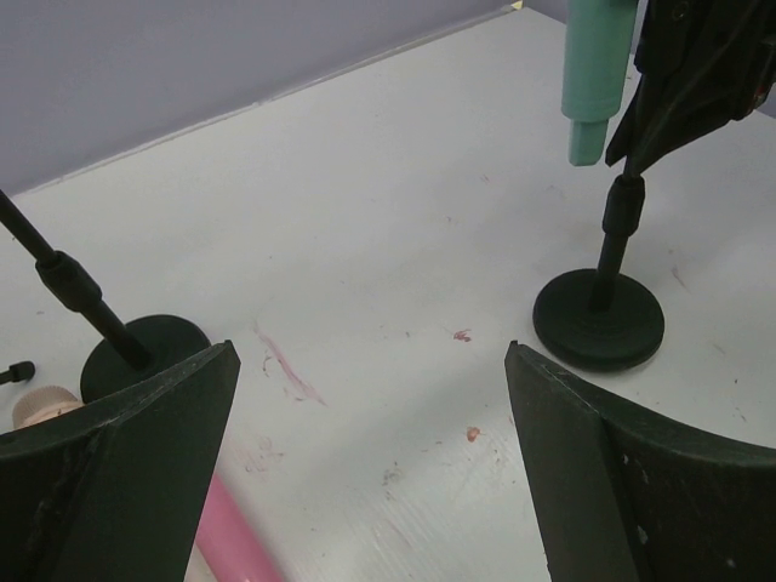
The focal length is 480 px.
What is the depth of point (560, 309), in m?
0.433
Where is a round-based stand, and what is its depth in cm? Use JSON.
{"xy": [598, 318], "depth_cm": 42.5}
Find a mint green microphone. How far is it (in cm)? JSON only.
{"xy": [595, 73], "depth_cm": 25.0}
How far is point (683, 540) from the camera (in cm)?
6.1
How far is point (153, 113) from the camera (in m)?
0.616
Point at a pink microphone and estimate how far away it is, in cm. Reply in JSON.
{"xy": [237, 545], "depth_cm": 30.8}
